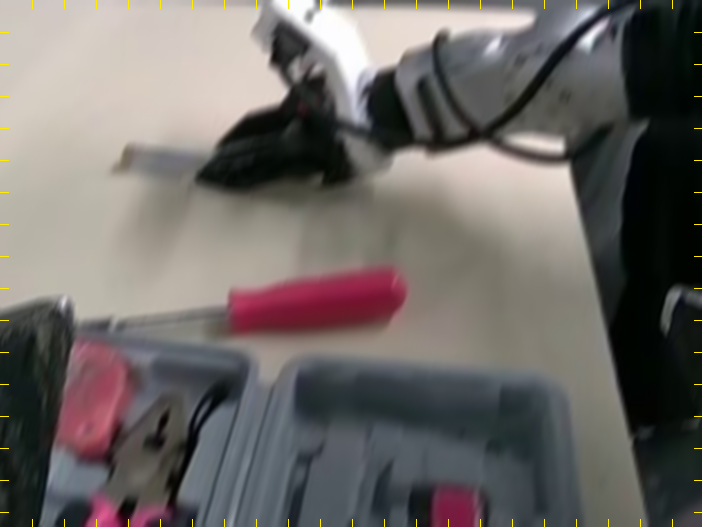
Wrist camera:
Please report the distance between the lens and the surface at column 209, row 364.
approx. 37.6 cm
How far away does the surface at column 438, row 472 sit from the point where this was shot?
approx. 33.2 cm
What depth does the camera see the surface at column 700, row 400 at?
approx. 10.2 cm
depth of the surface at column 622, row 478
approx. 35.6 cm
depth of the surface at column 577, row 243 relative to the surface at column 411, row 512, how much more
approx. 17.3 cm
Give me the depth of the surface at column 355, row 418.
approx. 35.6 cm
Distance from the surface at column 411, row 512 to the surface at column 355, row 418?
approx. 5.0 cm
